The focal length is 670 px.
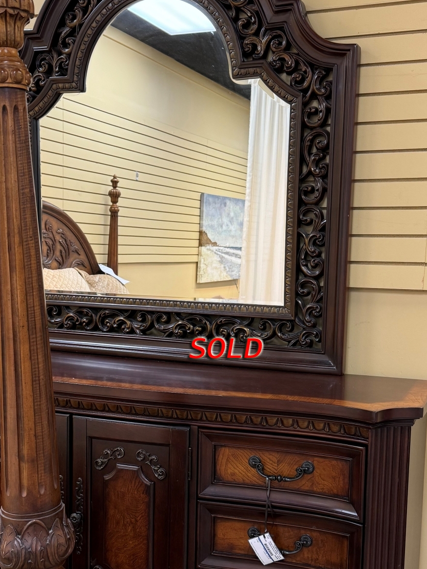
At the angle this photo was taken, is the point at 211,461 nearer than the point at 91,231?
Yes

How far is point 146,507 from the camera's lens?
1.77 meters

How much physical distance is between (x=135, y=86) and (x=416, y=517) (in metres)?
1.63

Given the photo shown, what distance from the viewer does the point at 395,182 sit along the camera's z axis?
2.07 meters

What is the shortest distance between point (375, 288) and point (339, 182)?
0.34m

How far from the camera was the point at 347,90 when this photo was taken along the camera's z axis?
6.72 ft

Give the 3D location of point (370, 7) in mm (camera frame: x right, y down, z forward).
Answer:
(470, -822, 2089)

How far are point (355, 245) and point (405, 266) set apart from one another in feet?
0.54

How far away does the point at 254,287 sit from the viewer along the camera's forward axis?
2134 millimetres

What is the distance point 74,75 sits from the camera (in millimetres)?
2359

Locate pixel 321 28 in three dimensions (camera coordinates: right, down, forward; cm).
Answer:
(33, -78, 214)

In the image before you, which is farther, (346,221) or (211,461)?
(346,221)

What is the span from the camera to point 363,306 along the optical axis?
2.11m

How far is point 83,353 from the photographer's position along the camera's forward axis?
2.35m

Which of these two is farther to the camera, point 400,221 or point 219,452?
point 400,221

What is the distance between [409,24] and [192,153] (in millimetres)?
746

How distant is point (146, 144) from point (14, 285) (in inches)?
42.8

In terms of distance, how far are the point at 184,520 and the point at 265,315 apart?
0.70m

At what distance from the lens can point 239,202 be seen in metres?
2.13

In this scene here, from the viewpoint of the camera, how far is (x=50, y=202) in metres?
2.43

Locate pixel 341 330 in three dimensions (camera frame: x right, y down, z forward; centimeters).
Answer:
(39, 14, 206)
